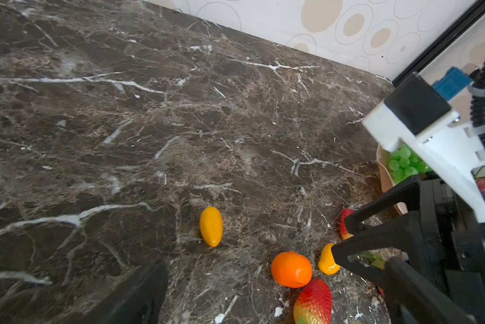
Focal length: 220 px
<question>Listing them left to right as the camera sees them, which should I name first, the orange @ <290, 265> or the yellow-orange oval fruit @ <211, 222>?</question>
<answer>the yellow-orange oval fruit</answer>
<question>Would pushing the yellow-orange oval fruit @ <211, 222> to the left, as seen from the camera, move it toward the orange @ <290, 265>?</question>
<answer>no</answer>
